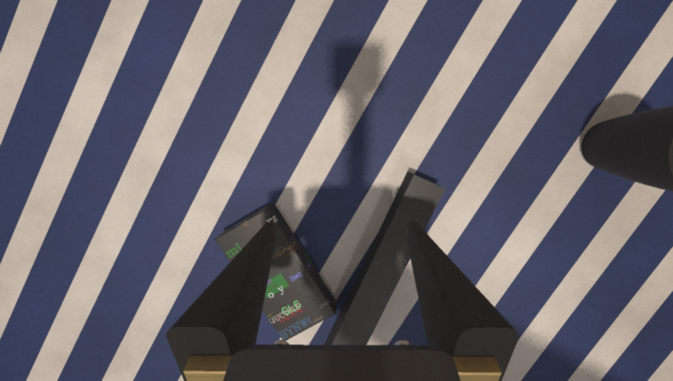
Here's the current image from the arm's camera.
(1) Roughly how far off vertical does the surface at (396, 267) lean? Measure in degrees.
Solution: 90°.
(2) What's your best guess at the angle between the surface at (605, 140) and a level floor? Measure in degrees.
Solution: 82°.
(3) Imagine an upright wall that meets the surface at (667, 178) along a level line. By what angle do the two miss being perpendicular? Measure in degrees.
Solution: 89°.
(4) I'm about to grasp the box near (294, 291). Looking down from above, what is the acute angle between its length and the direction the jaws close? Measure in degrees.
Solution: 60°.
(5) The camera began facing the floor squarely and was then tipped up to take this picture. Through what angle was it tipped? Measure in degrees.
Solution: 10°.
